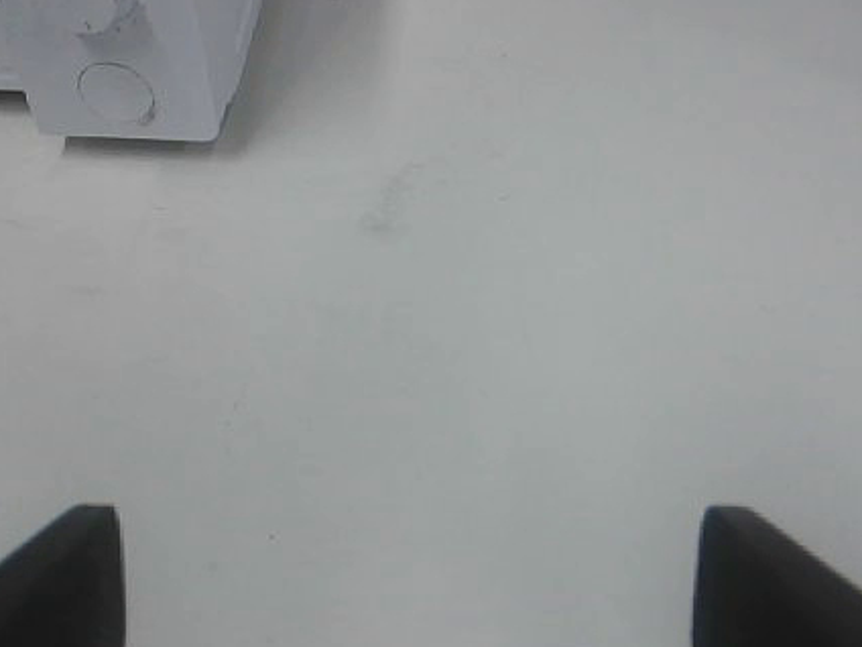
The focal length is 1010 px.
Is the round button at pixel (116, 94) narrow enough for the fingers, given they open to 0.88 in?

no

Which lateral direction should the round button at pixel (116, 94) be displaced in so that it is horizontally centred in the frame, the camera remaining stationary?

right

